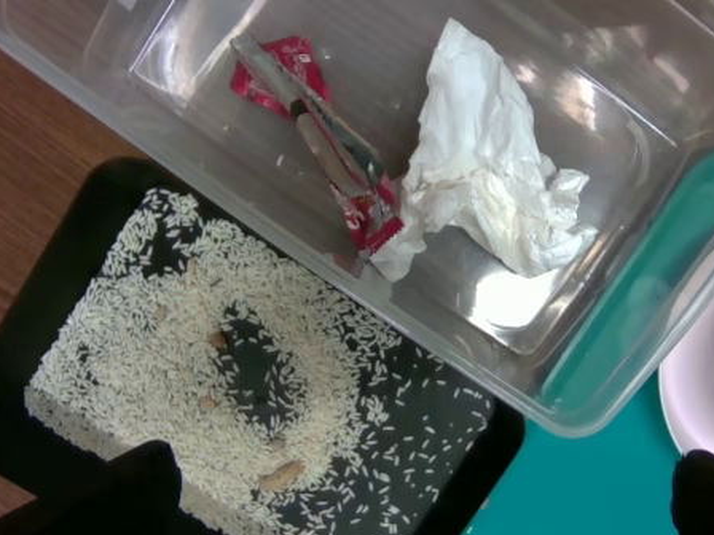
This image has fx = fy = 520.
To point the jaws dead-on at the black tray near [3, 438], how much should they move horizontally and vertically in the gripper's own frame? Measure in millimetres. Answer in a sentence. Move 246 mm left and 137 mm down.
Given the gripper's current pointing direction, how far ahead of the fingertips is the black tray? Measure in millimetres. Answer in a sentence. That'd be 156 mm.
